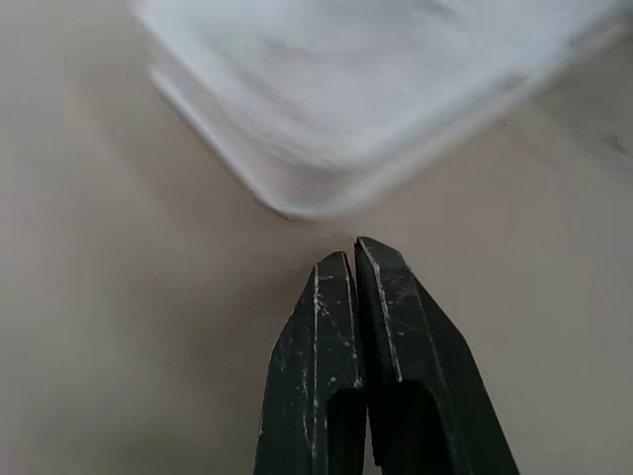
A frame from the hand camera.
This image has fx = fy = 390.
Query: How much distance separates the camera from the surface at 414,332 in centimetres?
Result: Its depth is about 6.2 cm.
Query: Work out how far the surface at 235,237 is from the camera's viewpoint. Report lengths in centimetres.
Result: 10.3 cm, roughly.
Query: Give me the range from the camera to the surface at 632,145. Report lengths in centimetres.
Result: Its depth is about 13.5 cm.
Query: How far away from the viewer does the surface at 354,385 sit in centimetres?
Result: The surface at 354,385 sits about 5.6 cm away.
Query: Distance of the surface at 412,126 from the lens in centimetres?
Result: 10.1 cm from the camera.
